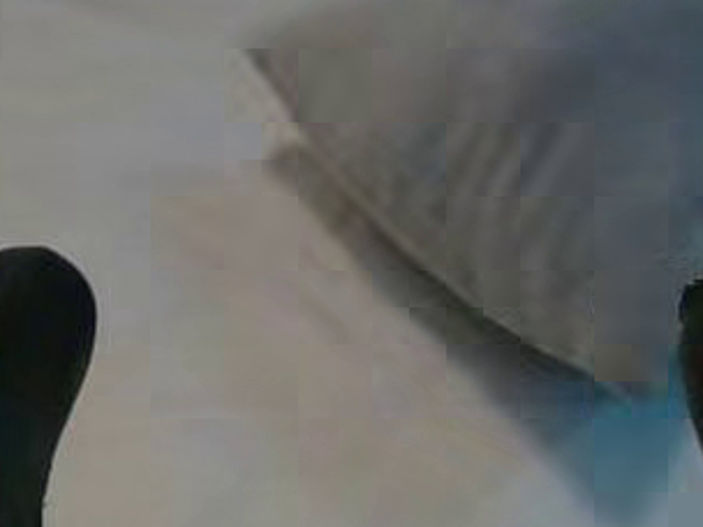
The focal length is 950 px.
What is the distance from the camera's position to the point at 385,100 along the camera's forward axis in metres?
0.370

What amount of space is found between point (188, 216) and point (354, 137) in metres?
0.135

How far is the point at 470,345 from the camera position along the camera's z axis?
410 millimetres

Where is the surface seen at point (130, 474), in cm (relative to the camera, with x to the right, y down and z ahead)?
(-8.5, 8.1, 36.2)

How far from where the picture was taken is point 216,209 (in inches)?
19.29

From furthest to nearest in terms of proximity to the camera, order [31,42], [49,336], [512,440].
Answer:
[31,42]
[512,440]
[49,336]

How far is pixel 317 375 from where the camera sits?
1.308ft

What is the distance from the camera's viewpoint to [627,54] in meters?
0.314

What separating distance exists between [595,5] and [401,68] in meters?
0.078

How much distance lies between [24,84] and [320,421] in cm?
34.8

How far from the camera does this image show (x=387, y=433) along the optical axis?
37.6 cm

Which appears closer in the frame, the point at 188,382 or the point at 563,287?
the point at 563,287

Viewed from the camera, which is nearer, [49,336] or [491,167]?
[49,336]

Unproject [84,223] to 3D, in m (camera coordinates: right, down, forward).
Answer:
(-0.138, -0.021, 0.484)

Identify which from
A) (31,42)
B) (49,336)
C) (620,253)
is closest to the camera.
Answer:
(49,336)

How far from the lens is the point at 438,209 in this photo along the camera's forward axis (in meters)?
0.346

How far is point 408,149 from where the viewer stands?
0.357m

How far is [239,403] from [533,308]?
5.39 inches

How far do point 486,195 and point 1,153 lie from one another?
32.9 centimetres

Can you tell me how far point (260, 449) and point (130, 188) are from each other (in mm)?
196

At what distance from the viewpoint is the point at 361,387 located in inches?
15.51

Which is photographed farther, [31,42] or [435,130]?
[31,42]

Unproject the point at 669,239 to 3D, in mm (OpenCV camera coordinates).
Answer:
(98, -7, 296)
